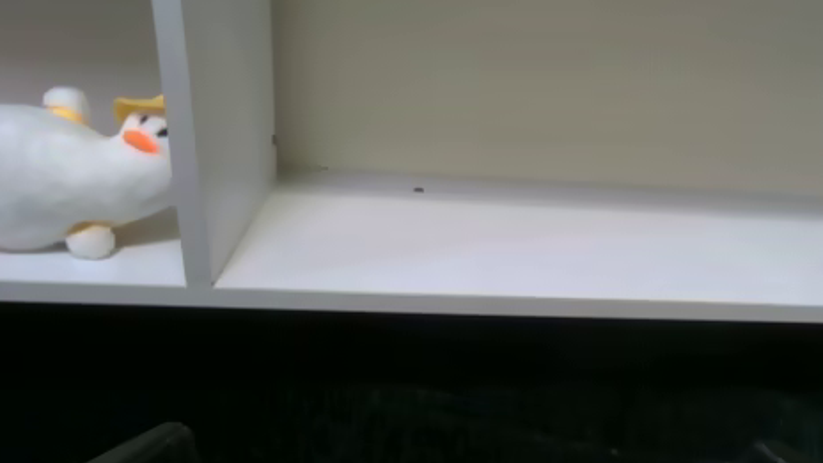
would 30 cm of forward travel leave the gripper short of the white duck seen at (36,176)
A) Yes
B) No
B) No
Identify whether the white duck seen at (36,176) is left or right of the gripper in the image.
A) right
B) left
B) left
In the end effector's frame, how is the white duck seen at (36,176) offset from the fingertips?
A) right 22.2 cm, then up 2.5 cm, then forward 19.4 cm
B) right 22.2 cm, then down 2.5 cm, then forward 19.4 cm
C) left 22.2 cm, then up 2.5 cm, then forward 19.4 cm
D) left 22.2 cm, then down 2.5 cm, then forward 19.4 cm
D) left 22.2 cm, then down 2.5 cm, then forward 19.4 cm
